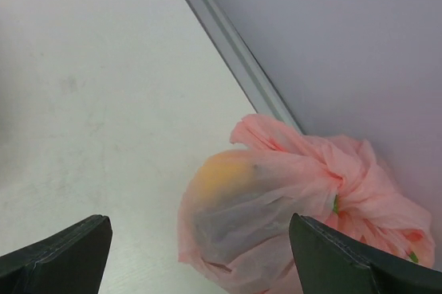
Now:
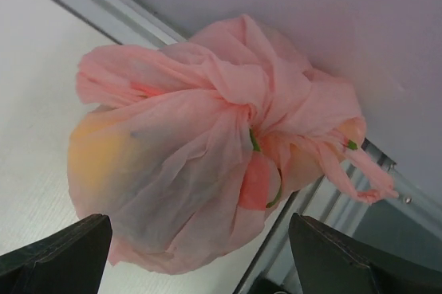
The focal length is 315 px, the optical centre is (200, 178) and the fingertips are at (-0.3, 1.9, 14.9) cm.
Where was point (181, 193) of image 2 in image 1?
[268, 215]
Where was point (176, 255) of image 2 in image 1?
[233, 271]
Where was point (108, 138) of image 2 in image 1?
[237, 163]
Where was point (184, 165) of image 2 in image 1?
[279, 198]
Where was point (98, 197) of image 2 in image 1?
[204, 199]
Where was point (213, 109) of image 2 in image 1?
[316, 172]
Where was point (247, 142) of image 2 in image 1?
[331, 202]
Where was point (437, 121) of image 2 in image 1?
out of view
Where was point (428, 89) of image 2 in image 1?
out of view
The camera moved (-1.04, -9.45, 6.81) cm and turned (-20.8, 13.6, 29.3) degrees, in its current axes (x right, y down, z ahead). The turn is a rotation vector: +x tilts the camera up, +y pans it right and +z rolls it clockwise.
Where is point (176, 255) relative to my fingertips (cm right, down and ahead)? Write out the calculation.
Match in image 1: (233, 271)
Lens distortion: small
Corrected for the turn = (233, 271) rotated by (20.8, -13.6, -29.3) degrees = (172, 150)
Disparity in y = 150 - 255 = -105 px
Pixels from centre = 150 - 178 = -28 px
Depth = (focal length * move down - pixels from centre * move ahead) / disparity = (315 * (-9.45) - (-28) * 6.81) / (-105) = (-2976.75 - (-190.68)) / (-105) = -2786.07 / (-105) = 26.5 cm
Right of the camera = (x - centre x) * depth / focal length = (176 - 200) * 26.5 / 315 = -2.0 cm
Down from the camera = (y - centre y) * depth / focal length = (255 - 178) * 26.5 / 315 = 6.5 cm
Offset = (right, down, depth) - fingertips = (-2.0, 6.5, 26.5) - (-0.3, 1.9, 14.9) = (-1.7, 4.6, 11.6) cm
Between the fingers? no
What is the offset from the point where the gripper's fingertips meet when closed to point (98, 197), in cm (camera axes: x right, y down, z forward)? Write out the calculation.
Match in image 1: (204, 199)
Lens distortion: small
Corrected for the turn = (204, 199) rotated by (20.8, -13.6, -29.3) degrees = (109, 101)
Disparity in y = 101 - 197 = -96 px
Pixels from centre = 101 - 178 = -77 px
Depth = (focal length * move down - pixels from centre * move ahead) / disparity = (315 * (-9.45) - (-77) * 6.81) / (-96) = (-2976.75 - (-524.37)) / (-96) = -2452.38 / (-96) = 25.5 cm
Right of the camera = (x - centre x) * depth / focal length = (98 - 200) * 25.5 / 315 = -8.3 cm
Down from the camera = (y - centre y) * depth / focal length = (197 - 178) * 25.5 / 315 = 1.5 cm
Offset = (right, down, depth) - fingertips = (-8.3, 1.5, 25.5) - (-0.3, 1.9, 14.9) = (-8.0, -0.4, 10.6) cm
Between the fingers? no
